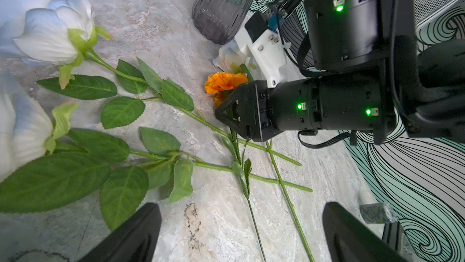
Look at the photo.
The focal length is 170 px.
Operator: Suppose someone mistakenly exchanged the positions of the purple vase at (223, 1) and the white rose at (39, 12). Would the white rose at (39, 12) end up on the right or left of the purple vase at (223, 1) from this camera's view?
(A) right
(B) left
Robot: (A)
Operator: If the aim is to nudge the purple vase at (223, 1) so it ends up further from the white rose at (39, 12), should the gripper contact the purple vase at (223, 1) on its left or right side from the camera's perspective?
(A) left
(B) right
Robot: (A)
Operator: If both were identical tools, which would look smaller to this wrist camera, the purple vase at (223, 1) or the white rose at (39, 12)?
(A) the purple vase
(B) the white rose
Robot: (A)
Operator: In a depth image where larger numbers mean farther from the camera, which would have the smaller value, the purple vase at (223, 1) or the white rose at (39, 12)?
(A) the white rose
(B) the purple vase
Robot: (A)
